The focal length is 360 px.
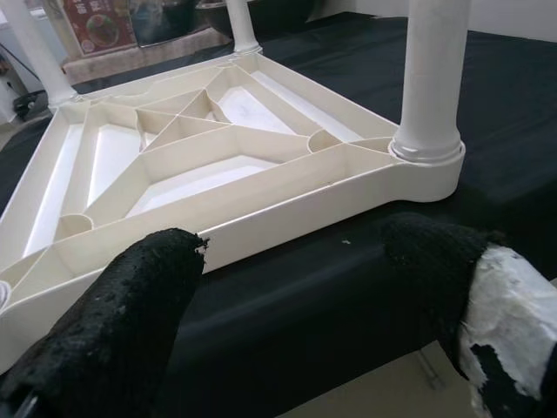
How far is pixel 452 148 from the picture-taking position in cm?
25.1

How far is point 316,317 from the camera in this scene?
22.9 centimetres

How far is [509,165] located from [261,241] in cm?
21.4

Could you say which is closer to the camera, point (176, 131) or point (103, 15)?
point (176, 131)

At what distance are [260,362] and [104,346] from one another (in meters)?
0.184

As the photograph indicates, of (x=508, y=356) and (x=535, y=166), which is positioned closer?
(x=508, y=356)

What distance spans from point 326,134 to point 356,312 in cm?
15.1

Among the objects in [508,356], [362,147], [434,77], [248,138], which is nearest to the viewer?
[508,356]

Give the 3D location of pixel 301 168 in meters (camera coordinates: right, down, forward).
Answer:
(0.016, -0.030, 0.284)

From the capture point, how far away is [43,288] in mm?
223

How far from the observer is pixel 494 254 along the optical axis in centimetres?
6.7

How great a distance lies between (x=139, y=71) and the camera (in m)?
0.820

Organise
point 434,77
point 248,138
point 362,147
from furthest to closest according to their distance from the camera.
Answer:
point 248,138
point 362,147
point 434,77

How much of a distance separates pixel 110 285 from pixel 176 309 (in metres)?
0.021

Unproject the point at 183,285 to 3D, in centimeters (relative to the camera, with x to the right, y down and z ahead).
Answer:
(-2.5, 2.0, 8.9)

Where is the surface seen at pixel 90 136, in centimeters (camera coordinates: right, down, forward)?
(-25.4, -9.3, 47.1)

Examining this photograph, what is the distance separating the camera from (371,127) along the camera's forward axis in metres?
0.332

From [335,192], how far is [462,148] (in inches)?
3.97

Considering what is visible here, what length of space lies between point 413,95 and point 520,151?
0.139 metres

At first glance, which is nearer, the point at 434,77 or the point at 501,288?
the point at 501,288

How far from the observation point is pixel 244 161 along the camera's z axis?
0.369 meters

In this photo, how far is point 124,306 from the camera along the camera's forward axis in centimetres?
6.3

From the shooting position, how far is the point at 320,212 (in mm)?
257
